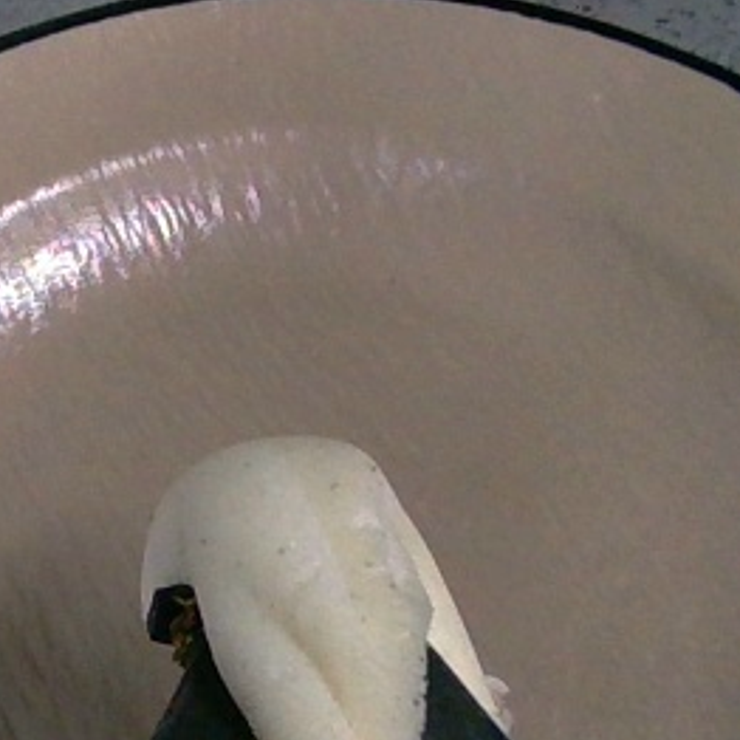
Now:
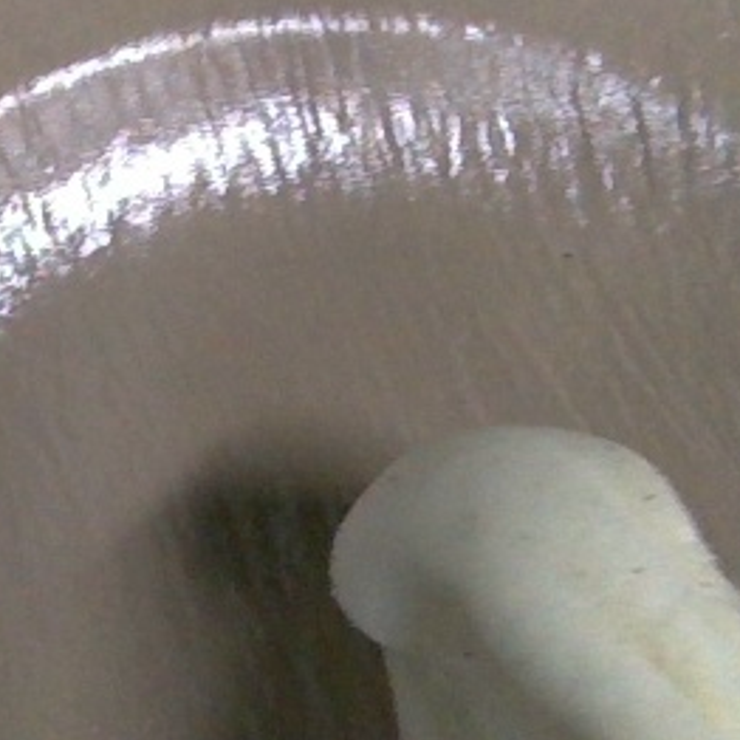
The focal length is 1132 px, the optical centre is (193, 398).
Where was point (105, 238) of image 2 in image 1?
[45, 321]
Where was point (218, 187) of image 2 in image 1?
[123, 273]
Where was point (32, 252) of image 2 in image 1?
out of view
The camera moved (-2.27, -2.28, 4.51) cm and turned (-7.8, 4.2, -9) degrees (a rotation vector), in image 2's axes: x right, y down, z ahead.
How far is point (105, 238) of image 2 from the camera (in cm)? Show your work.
In image 1: (45, 321)
Lens distortion: small
Without the rotation = (45, 321) rotated by (7.8, -4.2, 9) degrees = (-17, 133)
Shift in x = -17 - 105 = -122 px
Pixels from centre = -17 - 193 = -210 px
Depth = (focal length × move right - pixels from centre × move ahead) / shift = (1132 × (-2.27) - (-210) × 4.51) / (-122) = (-2569.64 - (-947.1)) / (-122) = -1622.54 / (-122) = 13.3 cm
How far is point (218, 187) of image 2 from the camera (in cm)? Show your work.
In image 1: (123, 273)
Lens distortion: small
Without the rotation = (123, 273) rotated by (7.8, -4.2, 9) degrees = (70, 96)
Shift in x = 70 - 218 = -148 px
Pixels from centre = 70 - 193 = -123 px
Depth = (focal length × move right - pixels from centre × move ahead) / shift = (1132 × (-2.27) - (-123) × 4.51) / (-148) = (-2569.64 - (-554.73)) / (-148) = -2014.91 / (-148) = 13.6 cm
